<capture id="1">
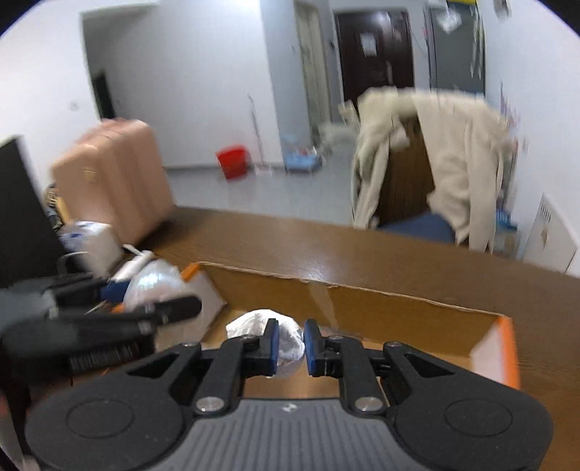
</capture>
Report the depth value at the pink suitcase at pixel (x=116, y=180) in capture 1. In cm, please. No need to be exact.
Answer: It's roughly 38 cm from the lens.
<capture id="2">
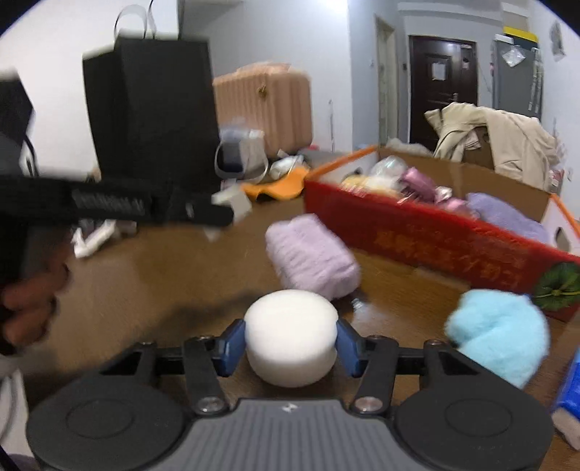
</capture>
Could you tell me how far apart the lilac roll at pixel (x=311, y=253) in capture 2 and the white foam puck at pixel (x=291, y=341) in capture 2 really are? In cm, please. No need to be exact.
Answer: approx 10 cm
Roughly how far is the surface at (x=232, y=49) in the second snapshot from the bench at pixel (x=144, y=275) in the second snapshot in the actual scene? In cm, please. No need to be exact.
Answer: I get 382 cm.
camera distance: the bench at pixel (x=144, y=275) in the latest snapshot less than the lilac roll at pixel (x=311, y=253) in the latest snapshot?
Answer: No.
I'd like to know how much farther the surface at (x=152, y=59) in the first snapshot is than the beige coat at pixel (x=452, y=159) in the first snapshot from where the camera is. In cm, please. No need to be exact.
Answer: Approximately 159 cm.
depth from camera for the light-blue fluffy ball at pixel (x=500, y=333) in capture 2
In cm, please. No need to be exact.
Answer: It's roughly 14 cm from the lens.
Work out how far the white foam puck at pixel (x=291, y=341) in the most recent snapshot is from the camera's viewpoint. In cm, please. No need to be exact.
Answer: 12 cm.
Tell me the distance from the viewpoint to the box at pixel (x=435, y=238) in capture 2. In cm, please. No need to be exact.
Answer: 22 cm from the camera.
